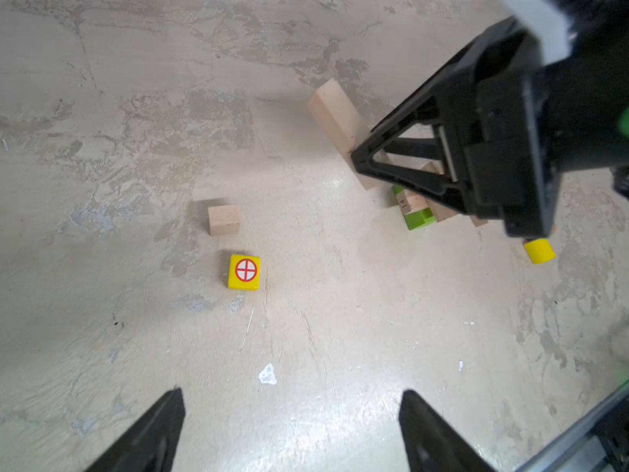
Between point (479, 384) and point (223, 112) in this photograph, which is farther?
point (479, 384)

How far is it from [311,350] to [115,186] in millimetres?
251

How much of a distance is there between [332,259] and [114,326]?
219mm

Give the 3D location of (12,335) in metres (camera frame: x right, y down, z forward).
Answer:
(-0.242, 0.075, 0.194)

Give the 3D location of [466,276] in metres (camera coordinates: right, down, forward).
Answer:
(0.197, 0.049, 0.369)

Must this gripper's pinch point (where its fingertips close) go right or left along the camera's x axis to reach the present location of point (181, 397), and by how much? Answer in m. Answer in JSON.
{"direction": "left", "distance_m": 0.035}

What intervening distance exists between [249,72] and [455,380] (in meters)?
0.432

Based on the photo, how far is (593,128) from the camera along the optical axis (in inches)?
3.95

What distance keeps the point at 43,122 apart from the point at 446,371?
19.56 inches

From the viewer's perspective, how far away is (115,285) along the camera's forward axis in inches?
8.95

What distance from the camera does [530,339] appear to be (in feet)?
1.233

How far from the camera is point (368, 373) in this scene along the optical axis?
0.944 feet

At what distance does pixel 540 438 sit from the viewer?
13.37 inches

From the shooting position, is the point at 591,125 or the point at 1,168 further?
the point at 1,168

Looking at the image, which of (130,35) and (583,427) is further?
(583,427)

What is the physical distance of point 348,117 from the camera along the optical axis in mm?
192

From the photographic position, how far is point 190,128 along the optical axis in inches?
11.45

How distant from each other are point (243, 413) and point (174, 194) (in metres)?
0.208

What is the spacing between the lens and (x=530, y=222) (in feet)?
0.365

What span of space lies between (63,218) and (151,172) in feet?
0.283

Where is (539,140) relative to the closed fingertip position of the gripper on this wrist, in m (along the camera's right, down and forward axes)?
(0.089, -0.080, 0.005)

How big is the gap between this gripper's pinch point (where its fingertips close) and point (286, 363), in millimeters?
181

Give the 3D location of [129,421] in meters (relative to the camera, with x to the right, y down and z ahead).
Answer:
(-0.151, 0.141, 0.208)

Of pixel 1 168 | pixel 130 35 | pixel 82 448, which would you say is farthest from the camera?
pixel 130 35

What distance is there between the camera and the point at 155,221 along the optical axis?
0.829 ft

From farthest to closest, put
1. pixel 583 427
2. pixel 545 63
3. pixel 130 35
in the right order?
pixel 583 427 > pixel 130 35 > pixel 545 63

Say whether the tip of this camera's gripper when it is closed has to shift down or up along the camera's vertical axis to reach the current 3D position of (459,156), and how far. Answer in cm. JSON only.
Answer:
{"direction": "up", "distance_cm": 8.1}
